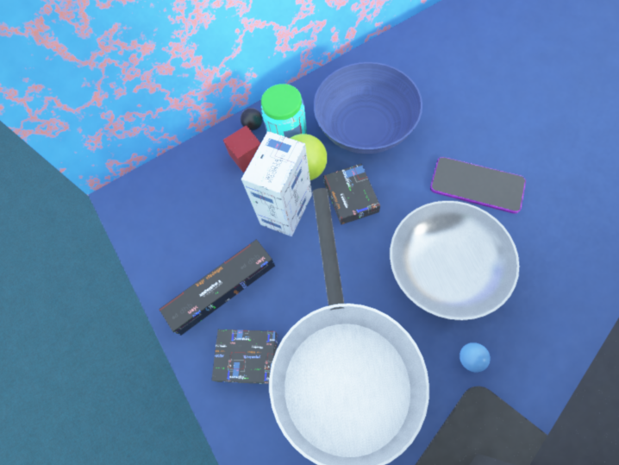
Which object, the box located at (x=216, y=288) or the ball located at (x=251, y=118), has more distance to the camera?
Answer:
Given the box located at (x=216, y=288) and the ball located at (x=251, y=118), the farther one from the lens is the ball.
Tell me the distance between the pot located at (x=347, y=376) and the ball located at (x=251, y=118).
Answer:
From the pot located at (x=347, y=376) to the ball located at (x=251, y=118) it is 48.9 cm.
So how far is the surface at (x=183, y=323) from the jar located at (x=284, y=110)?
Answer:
The surface at (x=183, y=323) and the jar located at (x=284, y=110) are 38.4 cm apart.
